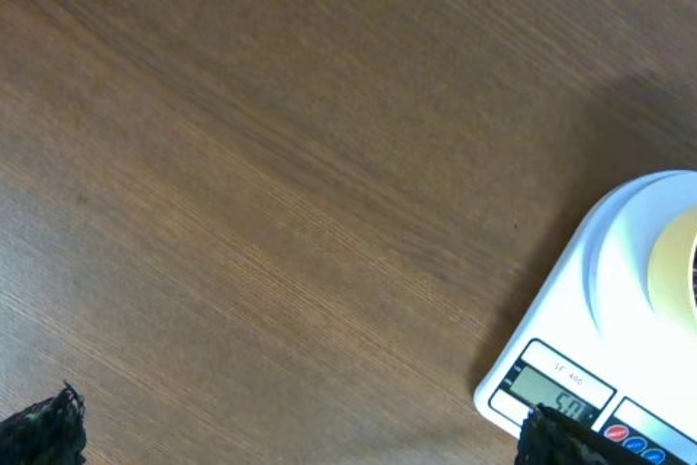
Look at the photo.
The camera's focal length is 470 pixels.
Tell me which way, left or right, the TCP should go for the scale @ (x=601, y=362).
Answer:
right
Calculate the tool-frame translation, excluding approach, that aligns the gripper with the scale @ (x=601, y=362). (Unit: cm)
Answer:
19.2 cm right, then 12.2 cm down
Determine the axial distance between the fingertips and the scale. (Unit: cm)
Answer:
17.7 cm
